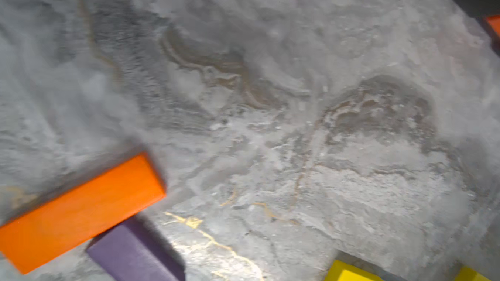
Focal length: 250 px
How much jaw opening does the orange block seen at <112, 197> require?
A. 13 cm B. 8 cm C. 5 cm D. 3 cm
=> D
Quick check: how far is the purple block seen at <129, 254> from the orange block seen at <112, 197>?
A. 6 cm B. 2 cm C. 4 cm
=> C
